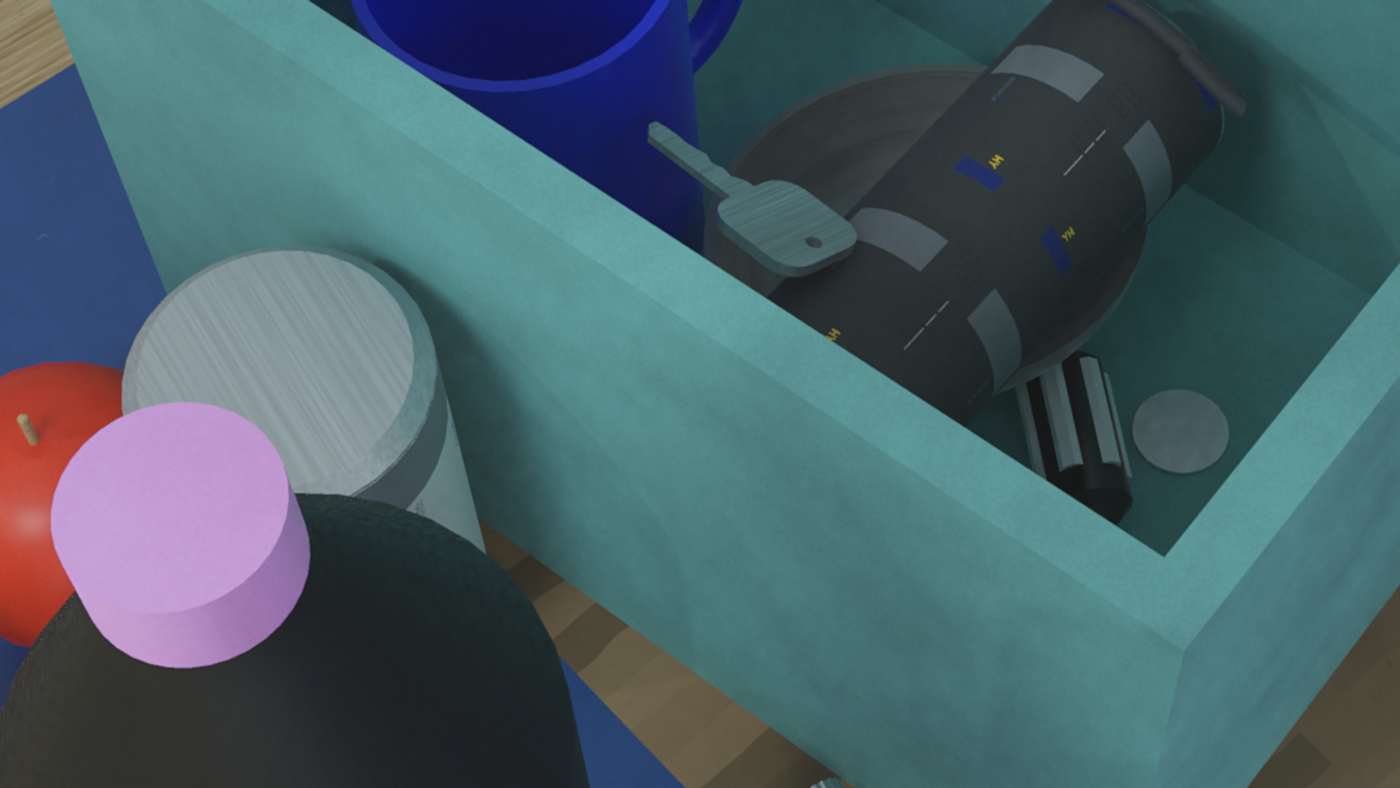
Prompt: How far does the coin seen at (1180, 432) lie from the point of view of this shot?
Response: approximately 699 mm

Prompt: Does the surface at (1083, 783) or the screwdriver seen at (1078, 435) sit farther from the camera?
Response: the screwdriver seen at (1078, 435)

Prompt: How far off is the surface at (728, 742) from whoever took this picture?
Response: approximately 669 mm

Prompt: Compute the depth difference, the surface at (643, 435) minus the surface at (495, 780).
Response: approximately 186 mm

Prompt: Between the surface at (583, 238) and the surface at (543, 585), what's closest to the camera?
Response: the surface at (583, 238)

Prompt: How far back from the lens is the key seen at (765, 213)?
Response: approximately 621 mm

